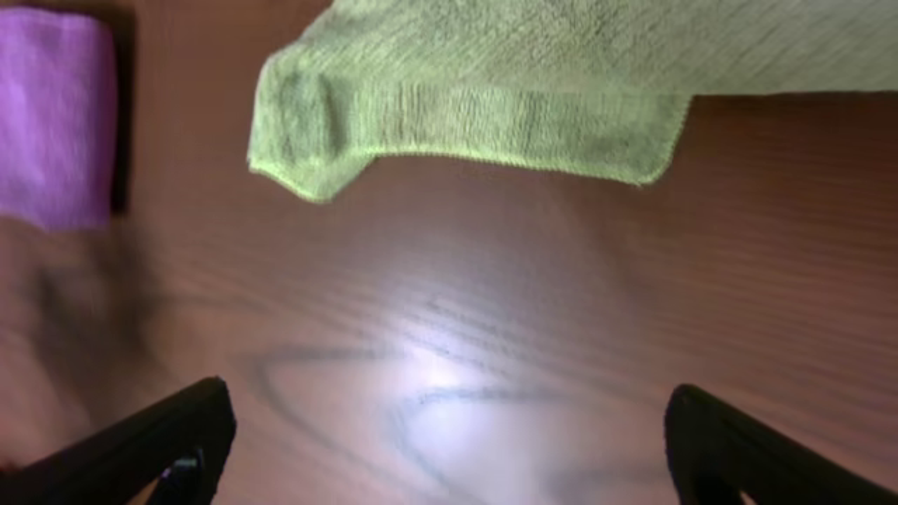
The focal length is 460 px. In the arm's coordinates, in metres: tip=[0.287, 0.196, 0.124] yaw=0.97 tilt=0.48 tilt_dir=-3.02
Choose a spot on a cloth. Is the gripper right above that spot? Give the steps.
Cloth: pixel (550, 84)
Going straight down, the gripper lands at: (535, 303)
Gap right in the picture ≈ 0.009 m
Gap up in the picture ≈ 0.097 m
Picture right, in the arm's axes = (cos(yaw), sin(yaw)) = (cos(0.97), sin(0.97)) = (0.565, 0.825)
Picture up, in the arm's axes = (-sin(yaw), cos(yaw)) = (-0.825, 0.565)
Move = gap right × picture right + gap up × picture up = 0.009 × (0.565, 0.825) + 0.097 × (-0.825, 0.565) = (-0.075, 0.062) m
Target = tip + move = (0.287, 0.196) + (-0.075, 0.062) = (0.212, 0.258) m
Distance to move = √((-0.075)² + 0.062²) = 0.097 m
Lined up (within 0.02 m)? 0.097 ≥ 0.02, so no
